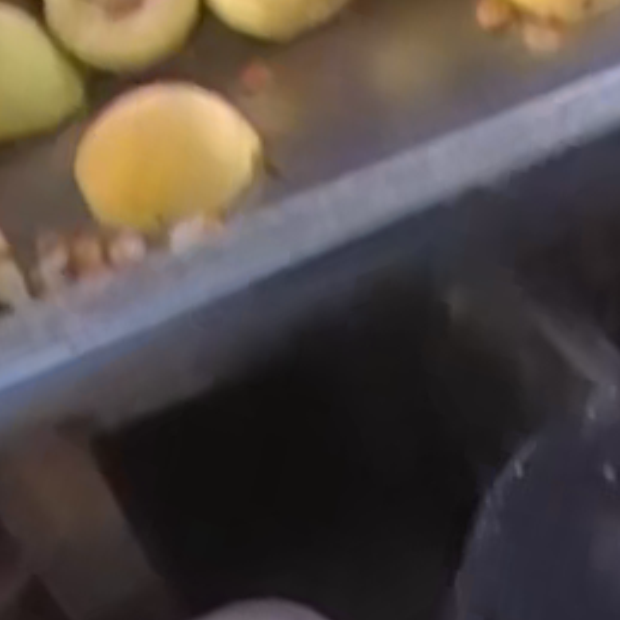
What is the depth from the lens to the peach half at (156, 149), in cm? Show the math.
Opposite edges: (73, 162), (260, 162)
Physical size across the line of sight ≈ 6.6 cm
Size in the image = 260 - 73 = 187 px
Focal length ≈ 1400 px
Distance = focal length · physical size / size in the image = 1400 · 6.6 / 187 = 49.4 cm
